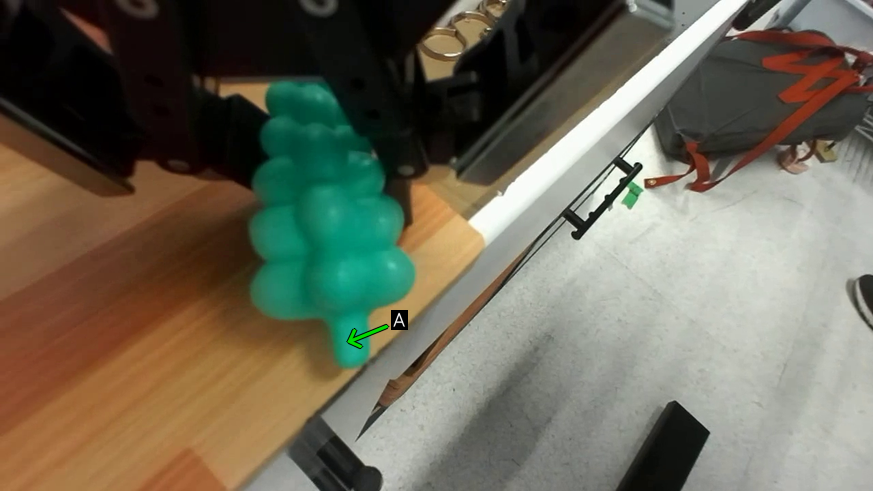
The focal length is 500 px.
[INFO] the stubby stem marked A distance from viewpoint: 13 centimetres.
